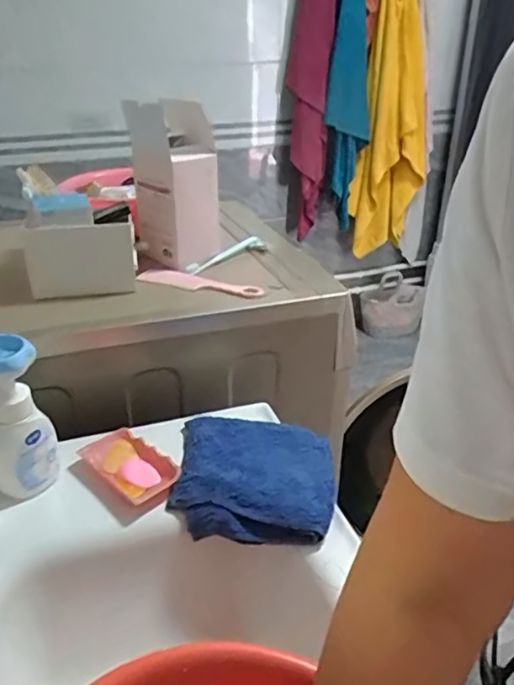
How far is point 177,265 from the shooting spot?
3.199 ft

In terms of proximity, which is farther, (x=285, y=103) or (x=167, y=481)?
(x=285, y=103)

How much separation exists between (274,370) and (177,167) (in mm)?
353

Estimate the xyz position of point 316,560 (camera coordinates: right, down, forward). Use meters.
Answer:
(0.062, 0.228, 0.605)

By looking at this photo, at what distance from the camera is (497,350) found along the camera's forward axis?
260 millimetres

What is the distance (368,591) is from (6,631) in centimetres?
42.5

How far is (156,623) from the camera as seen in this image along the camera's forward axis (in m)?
0.625

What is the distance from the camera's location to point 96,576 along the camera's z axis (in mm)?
622

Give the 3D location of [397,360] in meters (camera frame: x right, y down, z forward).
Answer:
(0.630, 0.081, 2.628)

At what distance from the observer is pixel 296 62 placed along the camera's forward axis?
2043 mm

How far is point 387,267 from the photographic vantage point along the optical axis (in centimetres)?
277.6

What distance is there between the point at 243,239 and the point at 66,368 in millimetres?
432

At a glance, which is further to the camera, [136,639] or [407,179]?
[407,179]

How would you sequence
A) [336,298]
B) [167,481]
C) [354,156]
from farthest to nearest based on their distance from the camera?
[354,156], [336,298], [167,481]

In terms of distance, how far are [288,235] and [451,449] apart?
7.401 ft

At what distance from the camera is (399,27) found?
2154mm

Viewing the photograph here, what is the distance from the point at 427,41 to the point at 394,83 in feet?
0.740

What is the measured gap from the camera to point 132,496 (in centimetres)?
66.6

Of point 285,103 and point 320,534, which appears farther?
point 285,103

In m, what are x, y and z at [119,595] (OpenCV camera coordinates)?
(-0.151, 0.279, 0.624)

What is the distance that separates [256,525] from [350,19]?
199.4cm

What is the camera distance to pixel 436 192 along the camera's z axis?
8.814 feet

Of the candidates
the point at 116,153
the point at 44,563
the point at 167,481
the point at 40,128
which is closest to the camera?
the point at 44,563
